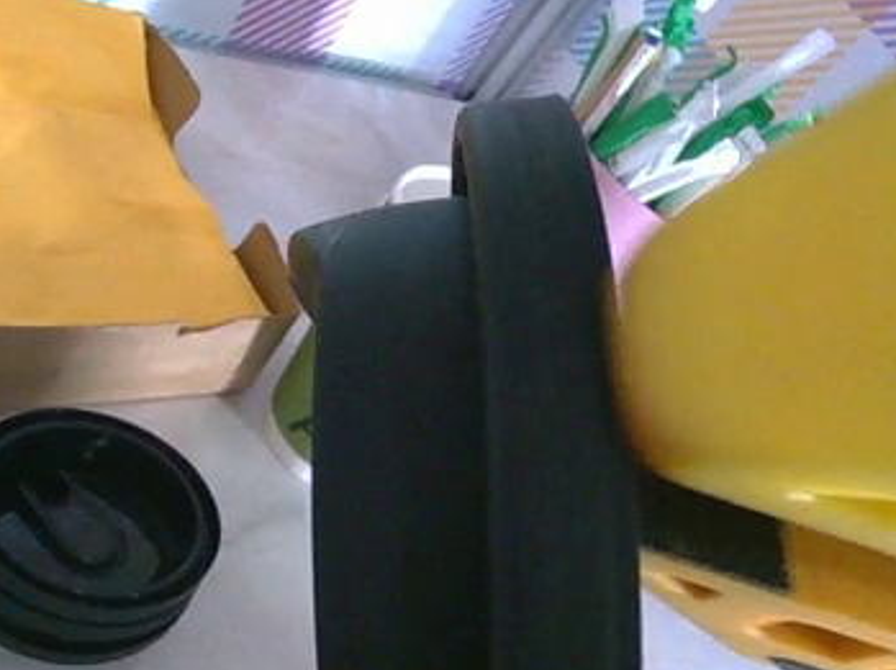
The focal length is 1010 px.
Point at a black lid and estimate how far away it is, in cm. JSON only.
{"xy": [80, 530], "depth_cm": 35.7}
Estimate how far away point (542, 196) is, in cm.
6.9
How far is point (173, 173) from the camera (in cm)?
49.8
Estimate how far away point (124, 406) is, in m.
0.438
